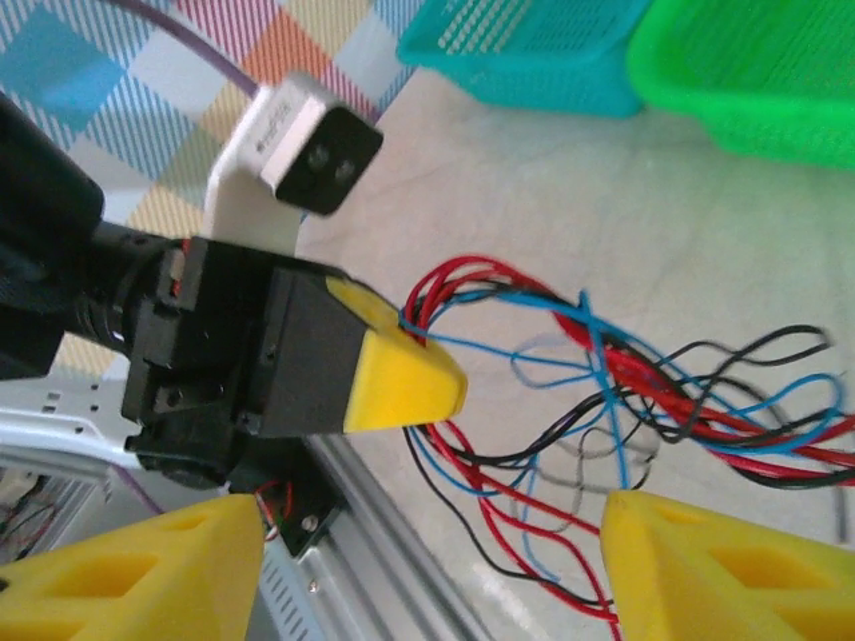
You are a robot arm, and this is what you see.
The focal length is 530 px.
Along the viewing direction, how far away is the green basket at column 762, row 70? Tell me briefly.
Somewhere near 38.0 cm.
Gripper frame: the green basket's up/down offset from the tool axis? Tell me briefly.
7.0 cm up in the wrist view.
Is the green basket located at the right of the gripper, in this picture? Return a boolean.
True
